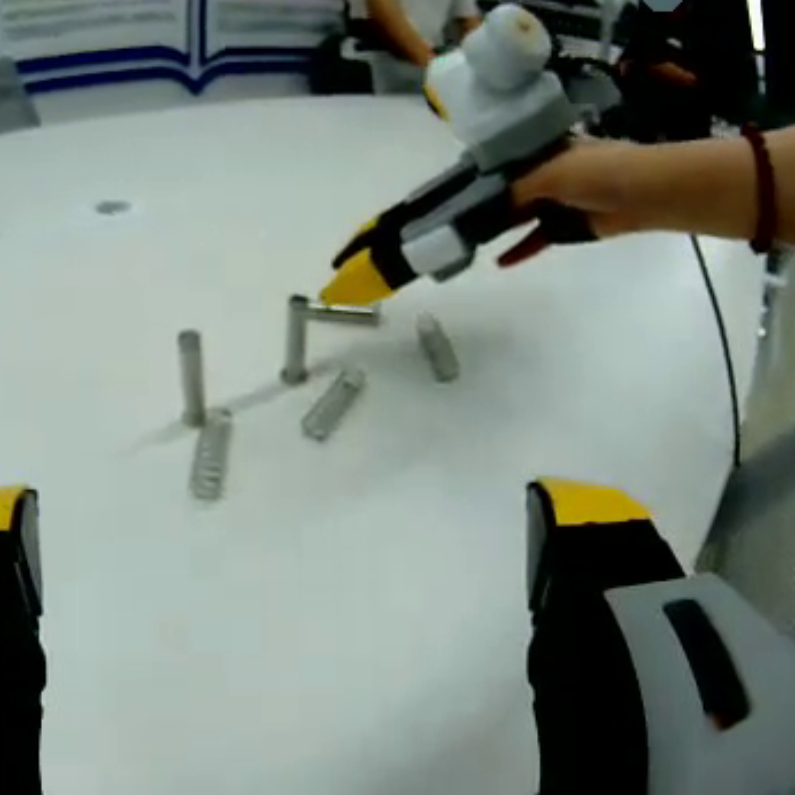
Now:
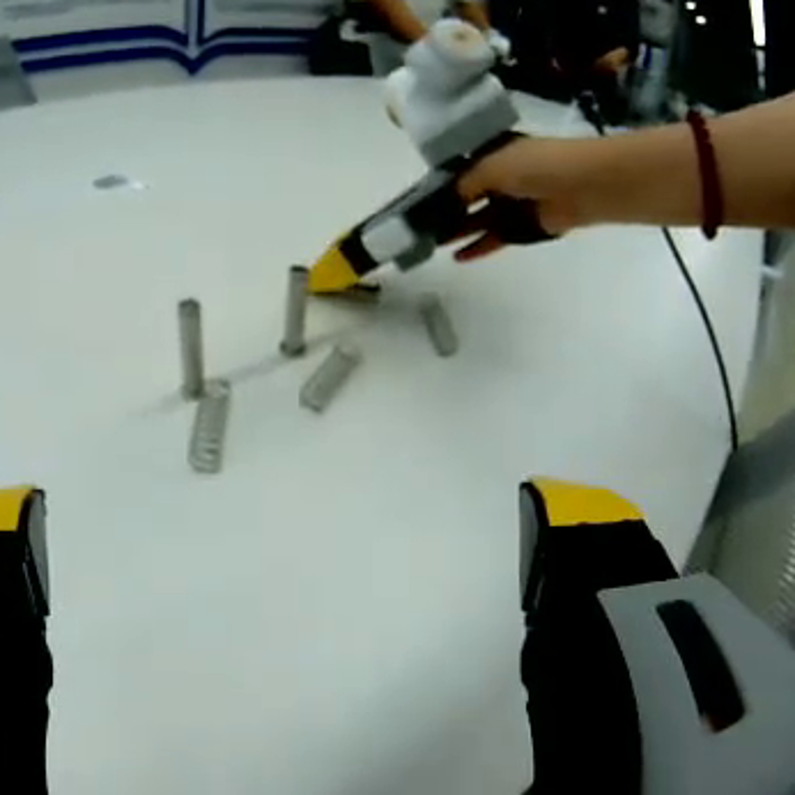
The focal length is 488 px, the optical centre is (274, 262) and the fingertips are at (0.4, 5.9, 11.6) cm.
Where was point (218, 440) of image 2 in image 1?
[220, 468]
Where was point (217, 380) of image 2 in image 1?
[218, 408]
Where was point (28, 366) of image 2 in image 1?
[30, 393]
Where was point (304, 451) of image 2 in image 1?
[306, 479]
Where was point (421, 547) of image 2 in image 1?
[424, 573]
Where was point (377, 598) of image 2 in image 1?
[380, 623]
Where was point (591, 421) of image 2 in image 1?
[596, 440]
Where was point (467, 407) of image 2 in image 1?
[471, 433]
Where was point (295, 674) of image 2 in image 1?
[296, 696]
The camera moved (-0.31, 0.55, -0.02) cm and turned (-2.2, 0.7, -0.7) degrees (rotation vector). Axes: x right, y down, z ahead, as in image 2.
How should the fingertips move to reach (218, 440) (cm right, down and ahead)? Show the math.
Match in image 1: (220, 468)
Lens distortion: small
Corrected for the turn = (220, 468) rotated by (2.2, -0.7, 0.7) degrees = (212, 446)
Shift in x = 212 − 218 = -6 px, too small to triangulate
Depth ≈ 22.9 cm
Right of the camera ≈ -2.8 cm
Down from the camera ≈ 8.8 cm
From the fingertips = (right, down, depth) − fingertips = (-2.8, 8.8, 22.9) − (0.4, 5.9, 11.6) = (-3.2, 2.9, 11.3) cm
Is that point where the fingertips would close? no
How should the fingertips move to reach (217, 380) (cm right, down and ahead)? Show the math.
Match in image 1: (218, 408)
Lens distortion: small
Corrected for the turn = (218, 408) rotated by (2.2, -0.7, 0.7) degrees = (211, 387)
Shift in y = 387 − 380 = 7 px, too small to triangulate
Depth ≈ 26.2 cm
Right of the camera ≈ -3.2 cm
Down from the camera ≈ 6.5 cm
From the fingertips = (right, down, depth) − fingertips = (-3.2, 6.5, 26.2) − (0.4, 5.9, 11.6) = (-3.6, 0.6, 14.6) cm
Is that point where the fingertips would close? no
